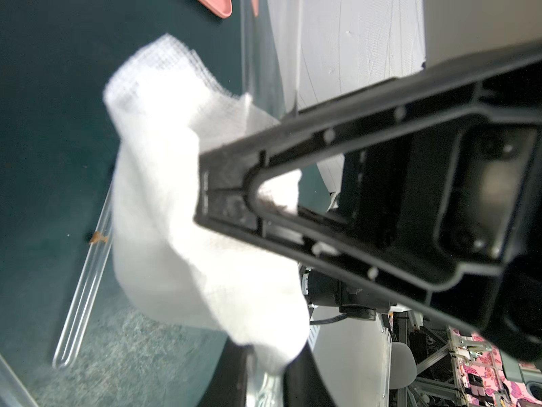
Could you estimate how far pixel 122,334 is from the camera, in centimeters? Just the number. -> 19.6
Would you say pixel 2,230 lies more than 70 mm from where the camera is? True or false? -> true
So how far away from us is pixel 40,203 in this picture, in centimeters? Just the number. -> 16.7
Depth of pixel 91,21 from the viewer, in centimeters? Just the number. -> 21.7
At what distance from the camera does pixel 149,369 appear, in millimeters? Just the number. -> 208
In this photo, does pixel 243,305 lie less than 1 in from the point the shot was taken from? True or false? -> false
